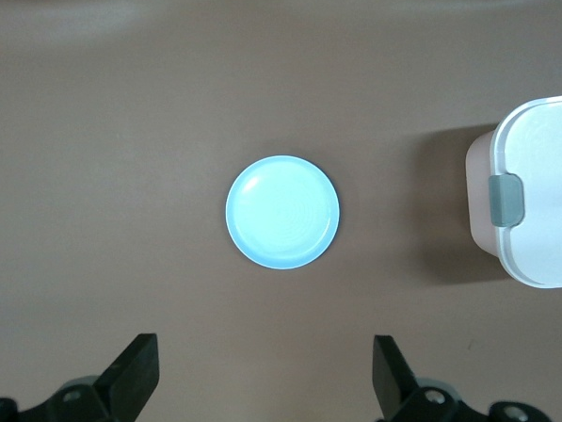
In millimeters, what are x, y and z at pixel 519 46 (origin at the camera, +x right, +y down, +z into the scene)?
(380, -262, 574)

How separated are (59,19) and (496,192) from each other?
71.5cm

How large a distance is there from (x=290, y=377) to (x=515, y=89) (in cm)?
60.9

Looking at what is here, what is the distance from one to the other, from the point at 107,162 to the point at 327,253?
0.401 m

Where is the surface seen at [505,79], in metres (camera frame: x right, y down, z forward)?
(0.360, -0.211, 0.579)

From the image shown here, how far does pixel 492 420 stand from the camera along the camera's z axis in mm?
94

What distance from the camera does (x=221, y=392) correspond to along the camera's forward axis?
0.639 metres

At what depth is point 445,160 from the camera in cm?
59.2

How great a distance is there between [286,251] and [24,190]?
1.521ft

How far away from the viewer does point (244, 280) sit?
2.044 feet

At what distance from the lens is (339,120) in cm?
59.7

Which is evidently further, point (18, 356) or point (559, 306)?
point (18, 356)

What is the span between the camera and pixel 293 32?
59.2cm

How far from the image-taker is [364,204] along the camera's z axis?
605 millimetres

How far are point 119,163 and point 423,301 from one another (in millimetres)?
565

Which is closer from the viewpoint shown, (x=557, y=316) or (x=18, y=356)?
(x=557, y=316)

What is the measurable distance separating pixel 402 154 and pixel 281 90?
22.5cm

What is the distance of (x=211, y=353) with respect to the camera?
63.5 cm

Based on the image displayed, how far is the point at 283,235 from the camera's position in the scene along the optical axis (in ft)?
1.998

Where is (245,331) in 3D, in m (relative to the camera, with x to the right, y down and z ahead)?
(-0.062, 0.208, 0.629)
